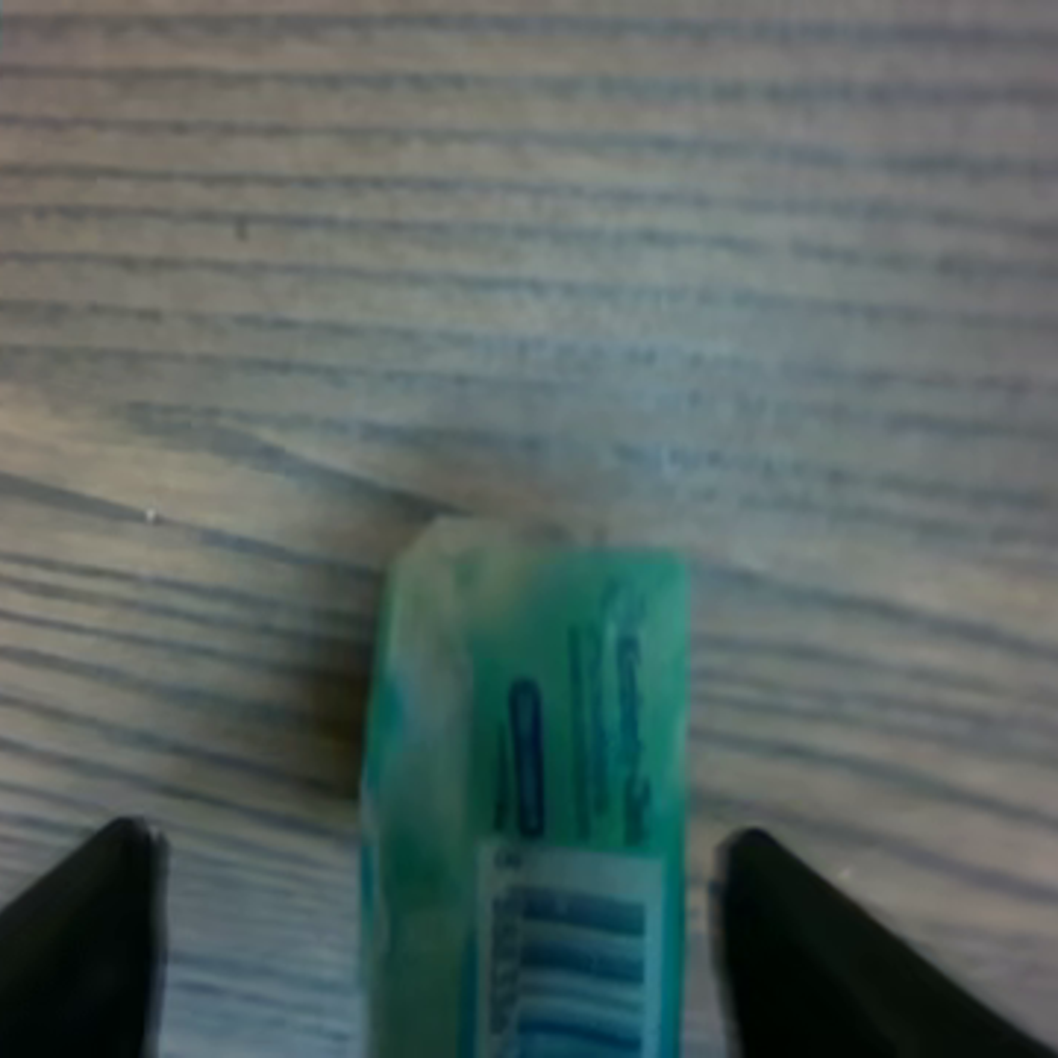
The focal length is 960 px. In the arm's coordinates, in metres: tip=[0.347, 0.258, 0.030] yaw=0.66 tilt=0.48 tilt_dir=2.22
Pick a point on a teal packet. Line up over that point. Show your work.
Teal packet: at (527, 695)
Where the gripper would land: (462, 874)
Offset right in the picture ≈ 0.006 m
Offset up in the picture ≈ 0.019 m
Picture right, in the arm's axes = (cos(yaw), sin(yaw)) = (cos(0.66), sin(0.66)) = (0.790, 0.613)
Picture up, in the arm's axes = (-sin(yaw), cos(yaw)) = (-0.613, 0.790)
Move = offset right × picture right + offset up × picture up = 0.006 × (0.790, 0.613) + 0.019 × (-0.613, 0.790) = (-0.007, 0.019) m
New position = tip + move = (0.347, 0.258) + (-0.007, 0.019) = (0.340, 0.277) m
Distance to move = √((-0.007)² + 0.019²) = 0.02025 m
Lined up before the move (within 0.02 m)? 0.02025 ≥ 0.02, so no
